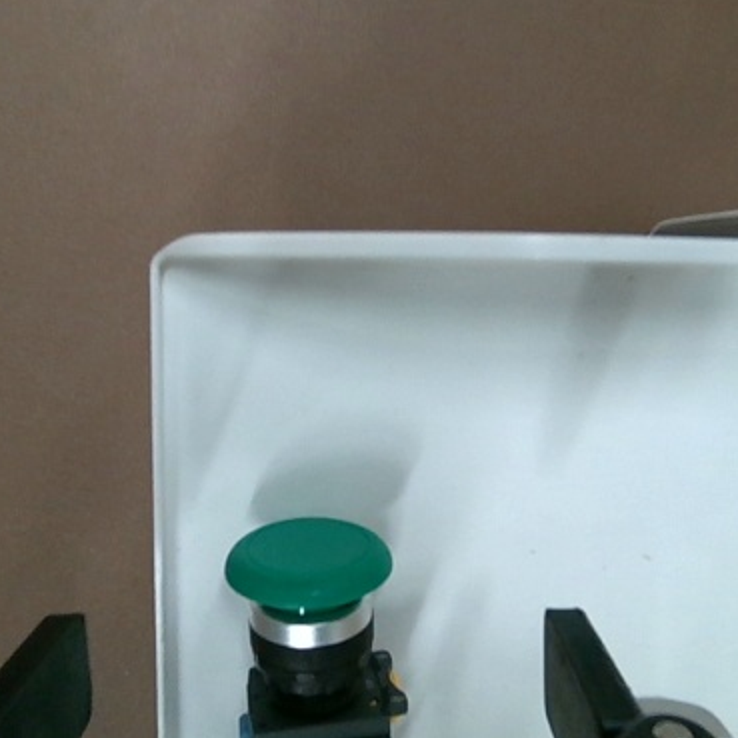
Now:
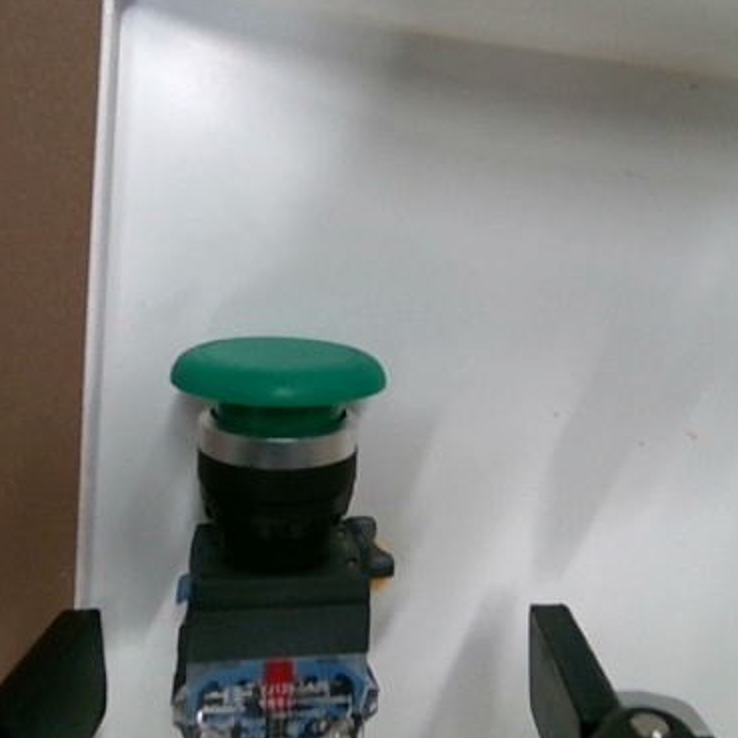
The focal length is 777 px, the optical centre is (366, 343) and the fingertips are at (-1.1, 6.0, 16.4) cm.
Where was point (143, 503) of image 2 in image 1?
[206, 652]
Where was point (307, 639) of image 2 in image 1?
out of view
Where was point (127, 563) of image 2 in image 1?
[196, 701]
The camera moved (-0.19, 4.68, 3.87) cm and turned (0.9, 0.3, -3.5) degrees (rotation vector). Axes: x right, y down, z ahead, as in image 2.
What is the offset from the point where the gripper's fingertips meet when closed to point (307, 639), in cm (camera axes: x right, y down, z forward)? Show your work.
In image 1: out of view, so can't triangulate
Depth by eye ≈ 13.2 cm
Right of the camera = (x - centre x) * depth / focal length = (307 - 366) * 13.2 / 777 = -1.0 cm
Down from the camera = (y - centre y) * depth / focal length = (639 - 343) * 13.2 / 777 = 5.0 cm
From the fingertips = (right, down, depth) - fingertips = (-1.0, 5.0, 13.2) - (-1.1, 6.0, 16.4) = (0.1, -1.0, -3.2) cm
Between the fingers? maybe
